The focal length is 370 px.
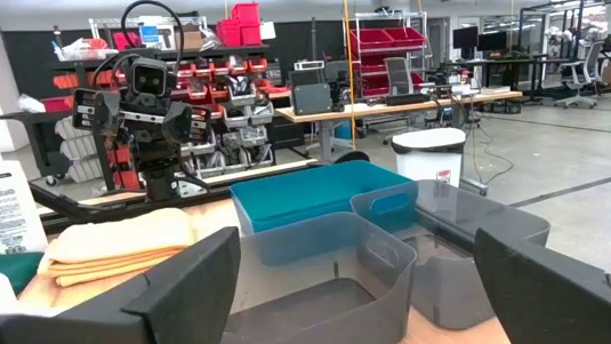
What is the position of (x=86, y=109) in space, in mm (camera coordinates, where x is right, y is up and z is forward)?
(-304, 87, 530)

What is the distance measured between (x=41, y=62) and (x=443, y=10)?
5.162 meters

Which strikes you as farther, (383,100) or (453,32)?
(453,32)

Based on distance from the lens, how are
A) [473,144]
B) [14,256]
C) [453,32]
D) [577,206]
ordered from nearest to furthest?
[14,256]
[577,206]
[473,144]
[453,32]

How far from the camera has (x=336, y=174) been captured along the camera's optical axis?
67.1 cm

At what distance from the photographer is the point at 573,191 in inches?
105.02

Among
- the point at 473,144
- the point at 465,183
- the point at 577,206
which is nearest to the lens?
the point at 577,206

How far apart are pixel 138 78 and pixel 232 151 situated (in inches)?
75.49

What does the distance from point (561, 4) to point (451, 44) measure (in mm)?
1542

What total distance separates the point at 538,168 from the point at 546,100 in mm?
3019

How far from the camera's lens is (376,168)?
25.21 inches

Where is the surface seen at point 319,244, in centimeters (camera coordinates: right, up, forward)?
(1.6, -8.1, 41.5)

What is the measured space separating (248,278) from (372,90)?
13.765 feet

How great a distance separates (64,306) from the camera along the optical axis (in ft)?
1.460

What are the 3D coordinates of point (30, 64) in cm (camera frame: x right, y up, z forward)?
(-311.9, 121.8, 436.6)

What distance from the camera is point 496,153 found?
380.3cm

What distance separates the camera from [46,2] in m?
4.433

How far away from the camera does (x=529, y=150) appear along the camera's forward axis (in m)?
3.809

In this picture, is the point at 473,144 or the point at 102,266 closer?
the point at 102,266

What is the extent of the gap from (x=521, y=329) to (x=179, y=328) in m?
0.075

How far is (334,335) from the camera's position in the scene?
11.27 inches

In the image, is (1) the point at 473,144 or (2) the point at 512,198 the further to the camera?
(1) the point at 473,144

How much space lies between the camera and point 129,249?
0.522m
